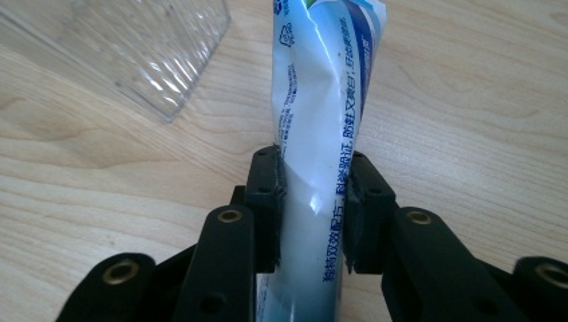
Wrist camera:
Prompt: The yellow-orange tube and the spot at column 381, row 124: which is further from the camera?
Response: Not found

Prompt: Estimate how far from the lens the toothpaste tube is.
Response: ~3.1 in

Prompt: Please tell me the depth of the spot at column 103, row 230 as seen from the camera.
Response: ~6.2 in

